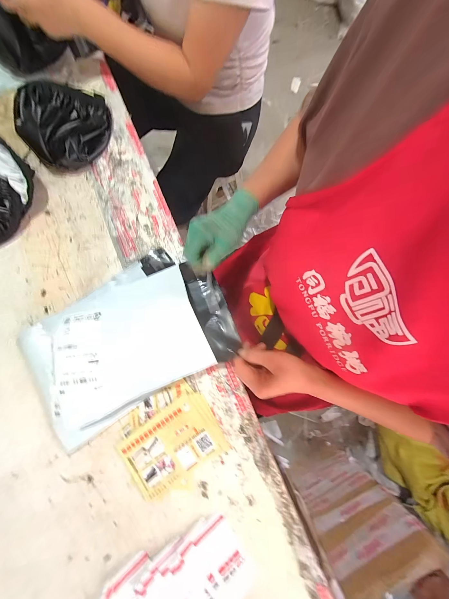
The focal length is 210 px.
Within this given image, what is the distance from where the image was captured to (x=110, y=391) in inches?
12.73

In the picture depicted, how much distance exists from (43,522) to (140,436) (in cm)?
18.9

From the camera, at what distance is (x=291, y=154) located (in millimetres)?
359

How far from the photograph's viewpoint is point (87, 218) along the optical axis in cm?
42.0

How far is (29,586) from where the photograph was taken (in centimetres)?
32.5

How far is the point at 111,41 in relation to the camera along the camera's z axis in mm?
430

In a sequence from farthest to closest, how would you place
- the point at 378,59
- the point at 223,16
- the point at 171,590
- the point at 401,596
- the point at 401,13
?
the point at 401,596 → the point at 223,16 → the point at 171,590 → the point at 378,59 → the point at 401,13

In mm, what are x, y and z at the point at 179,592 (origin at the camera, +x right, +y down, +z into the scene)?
(-66, 428, 313)

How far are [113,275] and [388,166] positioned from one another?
0.412 metres

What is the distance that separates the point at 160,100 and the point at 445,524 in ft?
5.693

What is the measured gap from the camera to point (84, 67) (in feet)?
1.597

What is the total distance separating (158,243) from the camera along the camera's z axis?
41.2 cm

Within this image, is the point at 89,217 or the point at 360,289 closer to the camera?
the point at 360,289

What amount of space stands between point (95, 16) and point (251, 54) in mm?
421

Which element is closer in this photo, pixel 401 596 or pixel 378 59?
pixel 378 59

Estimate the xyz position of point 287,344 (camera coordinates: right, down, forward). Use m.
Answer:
(0.114, 0.081, 0.389)

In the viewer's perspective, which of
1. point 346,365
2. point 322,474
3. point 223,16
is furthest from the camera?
point 322,474

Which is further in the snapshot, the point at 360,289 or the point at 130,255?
the point at 130,255

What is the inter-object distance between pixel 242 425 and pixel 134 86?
98.4 centimetres

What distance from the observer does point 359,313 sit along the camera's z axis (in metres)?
0.222

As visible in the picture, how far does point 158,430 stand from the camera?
35.8cm

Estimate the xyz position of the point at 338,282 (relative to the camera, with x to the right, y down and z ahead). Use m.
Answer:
(0.121, -0.018, 0.226)

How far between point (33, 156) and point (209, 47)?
1.620 feet
